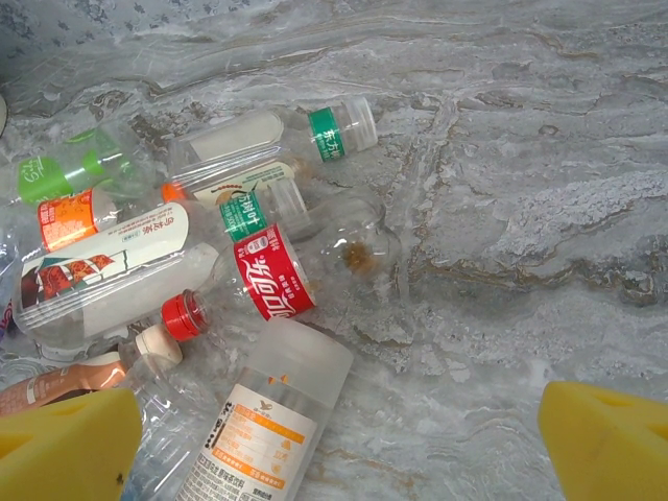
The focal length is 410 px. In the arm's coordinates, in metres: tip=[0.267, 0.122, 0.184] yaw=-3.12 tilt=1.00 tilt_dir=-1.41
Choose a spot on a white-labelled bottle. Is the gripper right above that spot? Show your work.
White-labelled bottle: at (91, 287)
Where the gripper would land: (405, 459)
Offset right in the picture ≈ -0.187 m
Offset up in the picture ≈ 0.102 m
Picture right, in the arm's axes = (cos(yaw), sin(yaw)) = (cos(-3.12), sin(-3.12)) = (-1.000, -0.022)
Picture up, in the arm's axes = (-sin(yaw), cos(yaw)) = (0.022, -1.000)
Move = offset right × picture right + offset up × picture up = -0.187 × (-1.000, -0.022) + 0.102 × (0.022, -1.000) = (0.189, -0.098) m
Goal = tip + move = (0.267, 0.122) + (0.189, -0.098) = (0.456, 0.024) m
Length of the move = √(0.189² + (-0.098)²) = 0.213 m
Lined up (within 0.02 m)? 0.213 ≥ 0.02, so no
